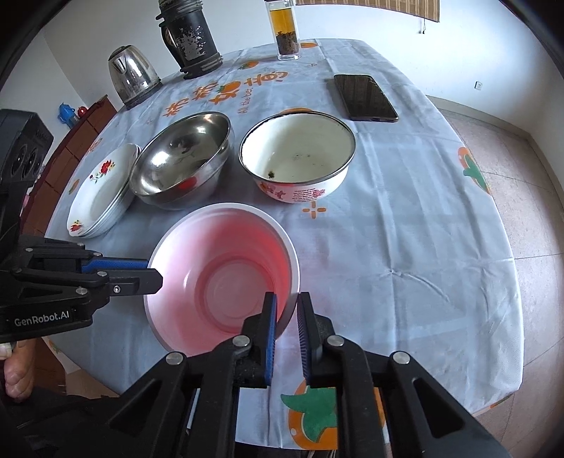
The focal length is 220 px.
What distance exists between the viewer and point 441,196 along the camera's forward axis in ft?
0.61

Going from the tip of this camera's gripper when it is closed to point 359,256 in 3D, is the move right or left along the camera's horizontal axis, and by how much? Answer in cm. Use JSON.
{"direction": "right", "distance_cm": 6.2}

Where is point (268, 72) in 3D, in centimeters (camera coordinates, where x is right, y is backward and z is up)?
(-3.7, -37.6, 38.5)

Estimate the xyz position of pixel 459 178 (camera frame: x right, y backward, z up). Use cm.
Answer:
(21.2, -19.0, 7.7)

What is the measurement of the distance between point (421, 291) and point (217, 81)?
57.3cm

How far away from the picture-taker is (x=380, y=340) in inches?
5.71

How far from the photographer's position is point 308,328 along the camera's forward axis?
89 millimetres

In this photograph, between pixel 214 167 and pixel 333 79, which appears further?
pixel 333 79

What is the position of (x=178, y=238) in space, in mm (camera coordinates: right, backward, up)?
(-84, -158, 3)

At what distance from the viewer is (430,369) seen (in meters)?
0.12

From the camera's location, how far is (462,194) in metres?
0.18

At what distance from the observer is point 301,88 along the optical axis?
0.31m

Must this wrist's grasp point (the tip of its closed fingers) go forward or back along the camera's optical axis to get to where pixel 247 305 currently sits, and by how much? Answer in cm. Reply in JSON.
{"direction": "forward", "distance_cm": 4.0}

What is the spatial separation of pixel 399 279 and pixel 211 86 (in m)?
0.53

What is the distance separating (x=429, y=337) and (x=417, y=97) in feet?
1.26

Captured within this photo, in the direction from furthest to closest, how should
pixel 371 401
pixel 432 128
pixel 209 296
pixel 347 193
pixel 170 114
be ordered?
pixel 170 114 → pixel 432 128 → pixel 347 193 → pixel 209 296 → pixel 371 401

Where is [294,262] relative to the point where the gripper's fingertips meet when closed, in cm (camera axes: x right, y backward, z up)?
(0.5, 0.0, 2.5)

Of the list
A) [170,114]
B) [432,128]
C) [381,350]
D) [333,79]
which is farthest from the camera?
[170,114]

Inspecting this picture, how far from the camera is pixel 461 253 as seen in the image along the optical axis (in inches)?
6.20

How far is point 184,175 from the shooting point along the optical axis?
224 mm

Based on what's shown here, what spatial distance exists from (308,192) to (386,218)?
8.0cm

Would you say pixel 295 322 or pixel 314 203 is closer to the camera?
pixel 295 322

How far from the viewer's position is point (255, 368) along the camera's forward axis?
2.73 inches

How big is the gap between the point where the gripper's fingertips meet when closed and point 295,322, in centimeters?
4.3

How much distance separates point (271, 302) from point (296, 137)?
0.19 m

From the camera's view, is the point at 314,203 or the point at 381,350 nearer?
the point at 381,350

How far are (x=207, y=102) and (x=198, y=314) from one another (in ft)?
1.30
